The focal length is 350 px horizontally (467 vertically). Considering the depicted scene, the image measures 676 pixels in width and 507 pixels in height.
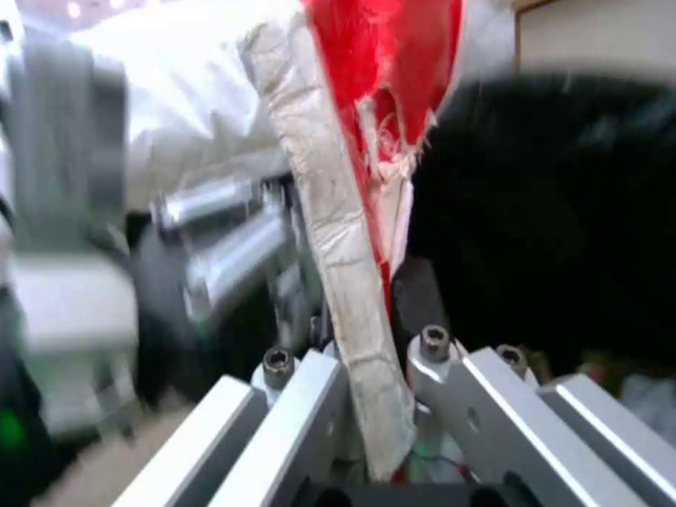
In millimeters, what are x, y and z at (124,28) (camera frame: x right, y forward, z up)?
(-355, 578, 280)

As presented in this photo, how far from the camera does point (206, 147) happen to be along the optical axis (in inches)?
23.45

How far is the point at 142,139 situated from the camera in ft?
1.856

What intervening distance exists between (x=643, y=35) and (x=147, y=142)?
0.693 m

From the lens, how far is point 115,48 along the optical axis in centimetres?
57.0

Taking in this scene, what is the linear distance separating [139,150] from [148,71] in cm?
9.9

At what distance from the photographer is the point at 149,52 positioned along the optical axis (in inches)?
22.65

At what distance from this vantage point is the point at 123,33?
0.575 metres

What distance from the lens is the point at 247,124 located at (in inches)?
23.69

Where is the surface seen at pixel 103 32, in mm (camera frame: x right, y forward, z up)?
(-385, 573, 274)

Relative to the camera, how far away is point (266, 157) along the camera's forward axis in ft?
2.078

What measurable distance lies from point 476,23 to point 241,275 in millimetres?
728

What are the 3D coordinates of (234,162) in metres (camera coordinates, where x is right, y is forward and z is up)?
(-0.185, 0.620, 0.121)

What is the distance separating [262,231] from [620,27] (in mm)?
531

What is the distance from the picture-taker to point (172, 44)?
0.581 m

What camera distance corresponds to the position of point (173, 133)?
577 millimetres

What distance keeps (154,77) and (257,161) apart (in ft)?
0.628
